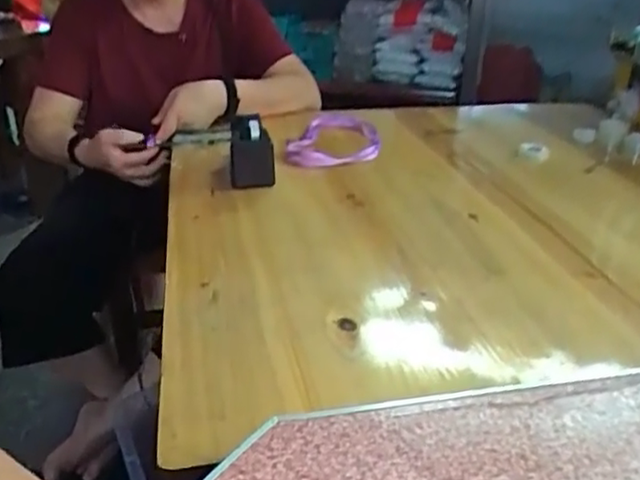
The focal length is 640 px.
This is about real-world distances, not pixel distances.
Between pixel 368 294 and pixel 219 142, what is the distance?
0.534 meters

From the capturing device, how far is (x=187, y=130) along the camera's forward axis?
3.666 feet

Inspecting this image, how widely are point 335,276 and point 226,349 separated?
0.148m

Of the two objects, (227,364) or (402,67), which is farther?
(402,67)

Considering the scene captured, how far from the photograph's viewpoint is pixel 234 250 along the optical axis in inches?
28.86

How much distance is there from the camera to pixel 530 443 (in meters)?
0.428

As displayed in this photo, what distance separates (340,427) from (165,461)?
0.425 feet

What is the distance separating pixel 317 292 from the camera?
63.8 centimetres

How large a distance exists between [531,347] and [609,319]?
2.98 inches

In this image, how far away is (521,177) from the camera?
0.935 m

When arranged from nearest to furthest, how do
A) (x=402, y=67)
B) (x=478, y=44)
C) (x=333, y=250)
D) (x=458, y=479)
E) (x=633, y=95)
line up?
(x=458, y=479) < (x=333, y=250) < (x=633, y=95) < (x=478, y=44) < (x=402, y=67)

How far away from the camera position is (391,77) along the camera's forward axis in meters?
2.107

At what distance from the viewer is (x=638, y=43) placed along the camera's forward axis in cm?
98.9

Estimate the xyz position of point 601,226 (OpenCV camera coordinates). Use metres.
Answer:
(0.391, -0.018, 0.887)

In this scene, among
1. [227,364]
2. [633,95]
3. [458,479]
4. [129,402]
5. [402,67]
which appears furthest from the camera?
[402,67]

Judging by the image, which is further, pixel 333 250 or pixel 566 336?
pixel 333 250

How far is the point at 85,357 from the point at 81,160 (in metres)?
0.397

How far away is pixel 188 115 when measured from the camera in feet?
3.638

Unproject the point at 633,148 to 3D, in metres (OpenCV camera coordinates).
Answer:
(0.486, -0.143, 0.990)

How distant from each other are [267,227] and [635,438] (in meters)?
0.454

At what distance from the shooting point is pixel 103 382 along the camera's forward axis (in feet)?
4.386

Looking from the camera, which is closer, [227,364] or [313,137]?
[227,364]

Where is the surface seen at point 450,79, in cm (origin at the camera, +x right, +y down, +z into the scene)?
(38.9, -47.9, 189.7)
